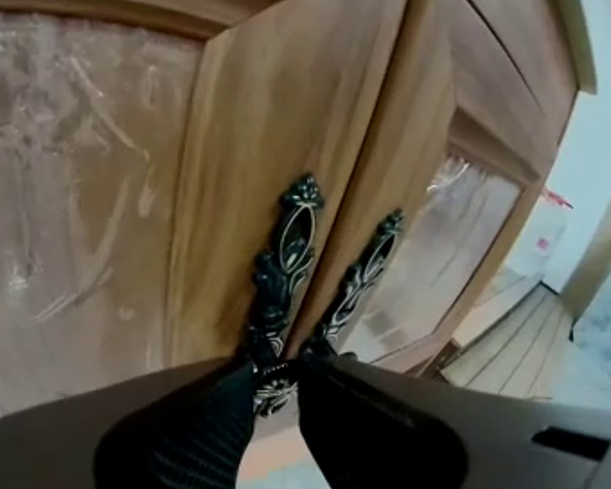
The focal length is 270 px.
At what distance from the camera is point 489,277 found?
0.961ft

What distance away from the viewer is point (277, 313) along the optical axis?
10.4 cm

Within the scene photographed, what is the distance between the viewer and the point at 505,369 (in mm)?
825

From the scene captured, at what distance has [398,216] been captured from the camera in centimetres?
11.4

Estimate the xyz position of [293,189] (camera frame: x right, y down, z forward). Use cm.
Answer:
(-0.4, -1.9, 9.3)

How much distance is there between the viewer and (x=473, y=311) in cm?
89.6

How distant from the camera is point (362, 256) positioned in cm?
11.6

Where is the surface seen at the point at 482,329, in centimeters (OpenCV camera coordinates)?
(57.9, 28.4, 82.0)

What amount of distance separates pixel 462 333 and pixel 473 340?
65 mm

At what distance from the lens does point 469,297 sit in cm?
29.7

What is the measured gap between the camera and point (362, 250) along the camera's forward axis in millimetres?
114

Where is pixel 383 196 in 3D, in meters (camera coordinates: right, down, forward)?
(0.032, -0.019, 0.108)

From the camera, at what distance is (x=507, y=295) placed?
1142mm
